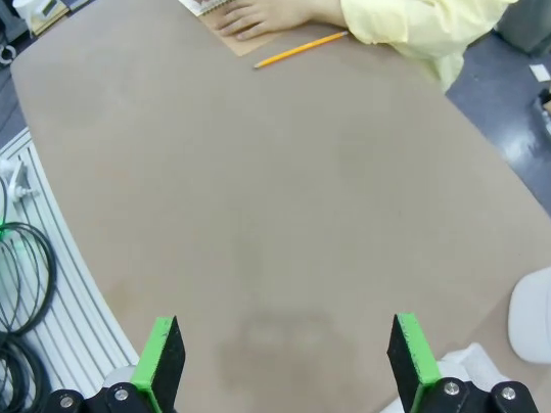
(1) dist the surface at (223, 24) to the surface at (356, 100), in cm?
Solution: 27.0 centimetres.
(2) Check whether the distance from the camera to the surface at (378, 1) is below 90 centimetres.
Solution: Yes.
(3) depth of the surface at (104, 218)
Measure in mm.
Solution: 490 millimetres.
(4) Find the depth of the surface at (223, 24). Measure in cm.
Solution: 59.2 centimetres.
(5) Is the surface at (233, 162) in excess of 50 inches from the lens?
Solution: No.
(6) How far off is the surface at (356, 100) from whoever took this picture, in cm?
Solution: 54.3 centimetres.
